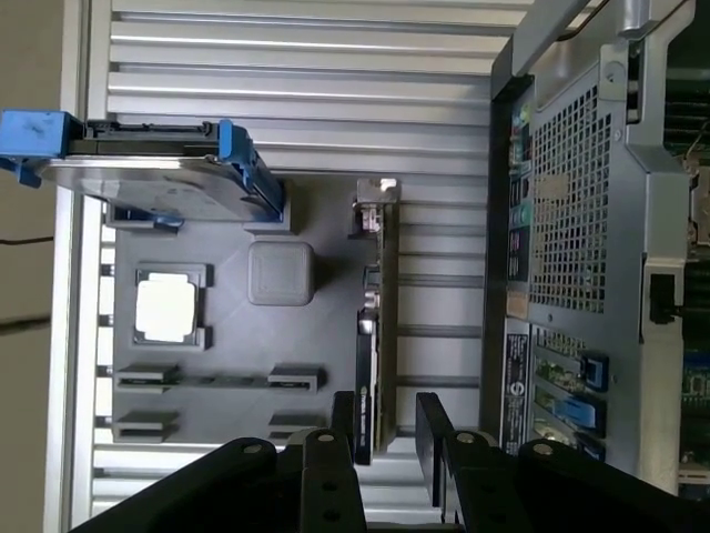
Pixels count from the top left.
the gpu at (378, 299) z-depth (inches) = 10.2
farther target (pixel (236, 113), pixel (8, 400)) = pixel (8, 400)
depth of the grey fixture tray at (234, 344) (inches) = 13.1
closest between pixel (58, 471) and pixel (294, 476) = pixel (294, 476)
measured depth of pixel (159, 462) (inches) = 13.4
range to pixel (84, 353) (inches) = 13.3
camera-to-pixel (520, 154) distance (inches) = 11.8
